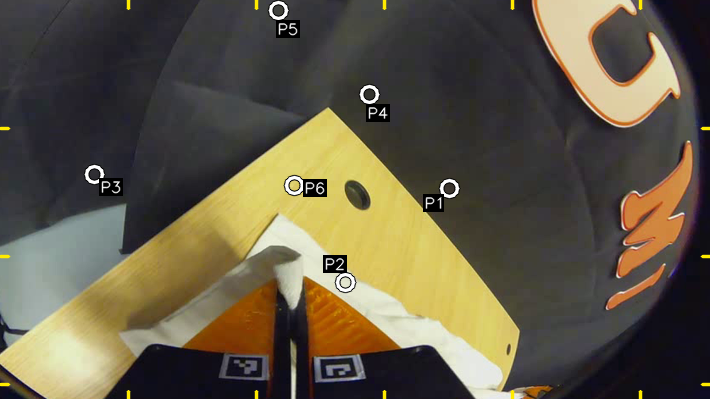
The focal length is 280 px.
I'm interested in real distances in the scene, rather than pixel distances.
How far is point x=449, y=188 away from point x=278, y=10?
Roughly 48.0 cm in a straight line.
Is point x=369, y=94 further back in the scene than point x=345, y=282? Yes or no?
Yes.
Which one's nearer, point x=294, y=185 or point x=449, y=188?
The nearer one is point x=294, y=185.
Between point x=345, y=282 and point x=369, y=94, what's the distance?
34.8 cm
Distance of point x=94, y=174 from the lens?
Point x=94, y=174 sits about 40.7 cm away.
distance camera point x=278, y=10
That's 29.0 cm.
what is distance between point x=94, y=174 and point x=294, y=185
Looks like 51.2 cm.
